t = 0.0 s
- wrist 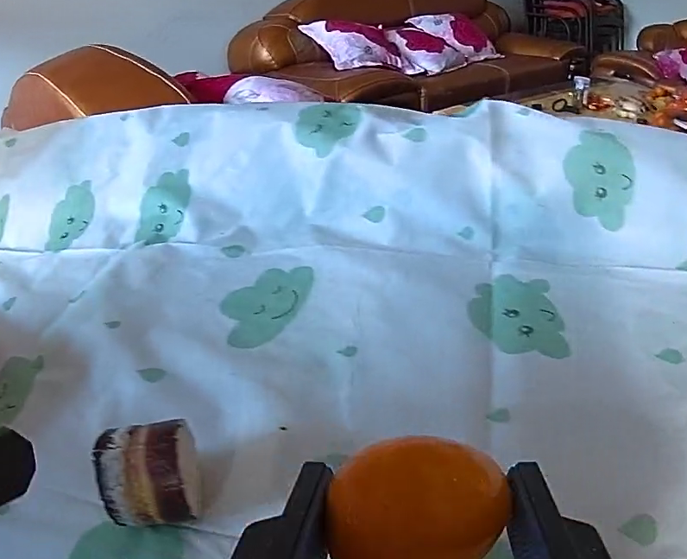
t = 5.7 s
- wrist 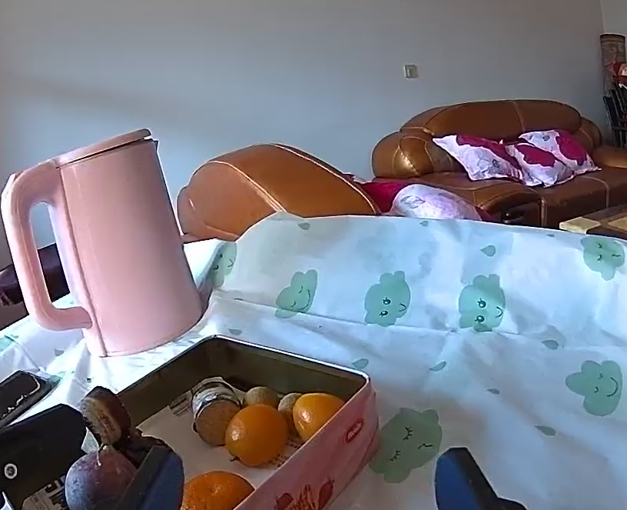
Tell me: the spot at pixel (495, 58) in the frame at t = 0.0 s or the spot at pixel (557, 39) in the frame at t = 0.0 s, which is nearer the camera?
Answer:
the spot at pixel (495, 58) in the frame at t = 0.0 s
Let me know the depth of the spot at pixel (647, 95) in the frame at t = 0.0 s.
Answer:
1.76m
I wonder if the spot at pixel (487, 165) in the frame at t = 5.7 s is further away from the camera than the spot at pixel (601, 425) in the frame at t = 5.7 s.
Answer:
yep
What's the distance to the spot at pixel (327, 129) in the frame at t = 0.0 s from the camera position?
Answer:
0.33m
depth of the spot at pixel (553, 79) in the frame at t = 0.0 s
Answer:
2.88m
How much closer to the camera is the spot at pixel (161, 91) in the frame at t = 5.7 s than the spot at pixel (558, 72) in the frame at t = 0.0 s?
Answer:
0.65m
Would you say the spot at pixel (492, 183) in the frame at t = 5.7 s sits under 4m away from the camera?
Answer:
yep
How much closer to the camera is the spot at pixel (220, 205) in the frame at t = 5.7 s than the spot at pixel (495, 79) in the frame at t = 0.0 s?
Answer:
0.92m
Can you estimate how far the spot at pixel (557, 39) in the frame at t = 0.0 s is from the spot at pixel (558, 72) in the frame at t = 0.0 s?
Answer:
0.76m
